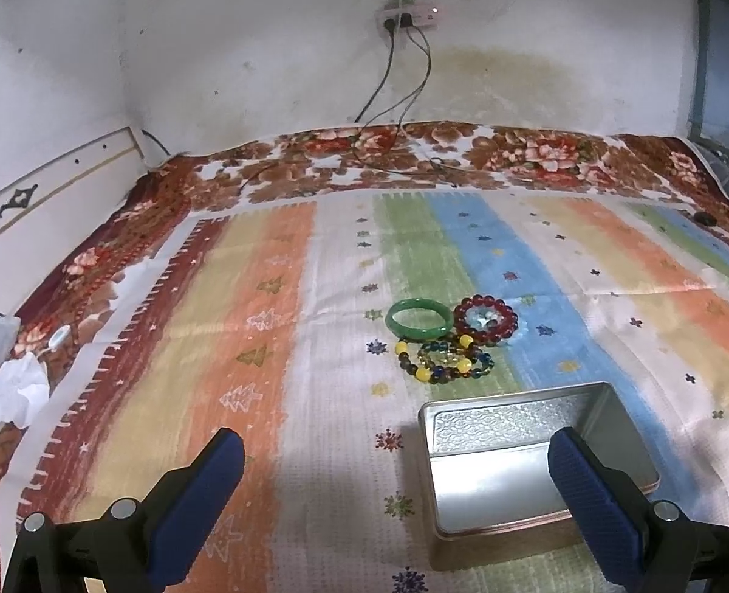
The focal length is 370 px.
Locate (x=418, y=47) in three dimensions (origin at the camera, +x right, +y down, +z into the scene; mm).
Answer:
(149, -781, 971)

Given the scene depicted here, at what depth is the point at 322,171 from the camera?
931mm

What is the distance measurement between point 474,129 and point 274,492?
110.0cm

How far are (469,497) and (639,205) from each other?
0.896 m

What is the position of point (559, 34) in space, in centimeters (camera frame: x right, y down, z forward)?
(61.3, -89.5, 88.8)

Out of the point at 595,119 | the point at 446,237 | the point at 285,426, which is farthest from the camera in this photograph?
the point at 595,119

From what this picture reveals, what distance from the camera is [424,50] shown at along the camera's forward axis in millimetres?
975

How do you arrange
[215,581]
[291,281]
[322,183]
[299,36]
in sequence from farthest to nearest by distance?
1. [299,36]
2. [322,183]
3. [291,281]
4. [215,581]

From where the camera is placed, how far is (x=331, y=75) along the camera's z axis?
1.032m

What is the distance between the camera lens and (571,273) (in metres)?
0.476

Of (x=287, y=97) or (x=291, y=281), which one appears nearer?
(x=291, y=281)

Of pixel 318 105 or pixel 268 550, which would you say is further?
pixel 318 105

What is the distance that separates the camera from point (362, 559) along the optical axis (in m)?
0.197

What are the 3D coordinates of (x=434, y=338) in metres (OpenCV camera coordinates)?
(0.073, 0.044, 0.385)

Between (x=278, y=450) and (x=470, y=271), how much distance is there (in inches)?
13.46

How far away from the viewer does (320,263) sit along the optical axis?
0.538m

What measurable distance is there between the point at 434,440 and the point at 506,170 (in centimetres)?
87.6

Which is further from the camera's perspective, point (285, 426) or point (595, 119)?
point (595, 119)

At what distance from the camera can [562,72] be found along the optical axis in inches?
37.99

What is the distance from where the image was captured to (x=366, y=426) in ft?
0.964

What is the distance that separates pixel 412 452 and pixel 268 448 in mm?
115

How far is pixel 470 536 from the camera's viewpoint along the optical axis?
0.506 feet

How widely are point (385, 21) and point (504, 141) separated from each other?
0.520 m
